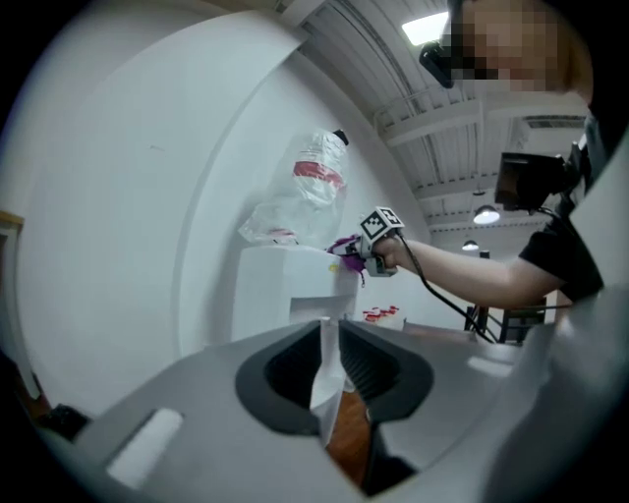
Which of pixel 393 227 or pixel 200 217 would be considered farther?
pixel 200 217

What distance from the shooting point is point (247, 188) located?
0.62 meters

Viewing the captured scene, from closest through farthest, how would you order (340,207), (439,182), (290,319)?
(290,319) < (340,207) < (439,182)

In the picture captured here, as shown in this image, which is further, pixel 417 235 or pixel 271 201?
pixel 417 235

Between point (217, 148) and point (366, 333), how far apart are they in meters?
0.82

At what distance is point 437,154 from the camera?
198.2cm

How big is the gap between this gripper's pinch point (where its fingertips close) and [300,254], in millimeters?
188

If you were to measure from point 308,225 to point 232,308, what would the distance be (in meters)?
0.49

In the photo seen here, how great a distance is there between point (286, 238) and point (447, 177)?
3.85 metres

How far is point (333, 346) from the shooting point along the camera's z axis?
0.40 meters

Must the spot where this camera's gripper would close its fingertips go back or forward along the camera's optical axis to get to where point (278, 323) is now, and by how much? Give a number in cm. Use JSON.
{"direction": "forward", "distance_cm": 14.1}

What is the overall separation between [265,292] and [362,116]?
2.21m

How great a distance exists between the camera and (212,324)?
1.610 ft

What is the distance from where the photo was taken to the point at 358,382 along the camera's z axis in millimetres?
83

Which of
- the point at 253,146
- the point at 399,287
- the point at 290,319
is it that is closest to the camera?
the point at 290,319

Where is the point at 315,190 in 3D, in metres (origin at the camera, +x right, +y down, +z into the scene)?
(-0.009, -0.165, 0.393)

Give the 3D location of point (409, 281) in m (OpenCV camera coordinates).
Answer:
(1.555, 0.550, 2.309)

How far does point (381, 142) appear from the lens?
5.973 feet

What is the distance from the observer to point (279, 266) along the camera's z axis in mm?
271

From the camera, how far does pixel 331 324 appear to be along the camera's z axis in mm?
392

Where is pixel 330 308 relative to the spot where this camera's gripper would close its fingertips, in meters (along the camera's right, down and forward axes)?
(0.024, 0.112, 0.286)

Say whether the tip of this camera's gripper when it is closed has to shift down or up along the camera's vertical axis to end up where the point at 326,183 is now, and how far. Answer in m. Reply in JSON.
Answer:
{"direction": "up", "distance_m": 0.247}

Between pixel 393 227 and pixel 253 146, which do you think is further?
pixel 253 146

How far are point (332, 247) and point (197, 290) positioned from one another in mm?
537

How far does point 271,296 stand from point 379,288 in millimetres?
1457

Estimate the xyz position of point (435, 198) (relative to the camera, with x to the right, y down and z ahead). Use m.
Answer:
(2.783, -1.218, 2.910)

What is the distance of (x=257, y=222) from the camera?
0.36 m
